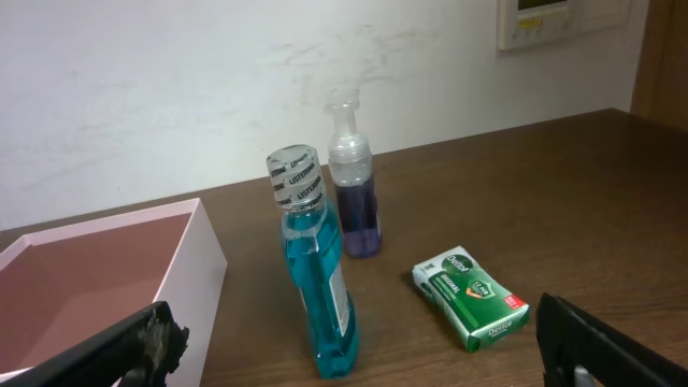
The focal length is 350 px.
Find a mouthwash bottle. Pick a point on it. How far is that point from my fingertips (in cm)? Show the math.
Where the fingertips would meet: at (340, 320), depth ~ 9.5 cm
Mouthwash bottle: at (312, 242), depth ~ 21.2 cm
Ahead = object depth - fingertip depth = 21.2 - 9.5 = 11.7 cm
Right of the fingertips ~ -1.7 cm
Down from the fingertips ~ -0.4 cm
Distance = sqrt(ahead**2 + right**2 + down**2) = sqrt(11.7**2 + (-1.7)**2 + (-0.4)**2) = 11.8 cm
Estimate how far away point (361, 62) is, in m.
0.553
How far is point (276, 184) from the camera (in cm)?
20.5
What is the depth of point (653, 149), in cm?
49.2
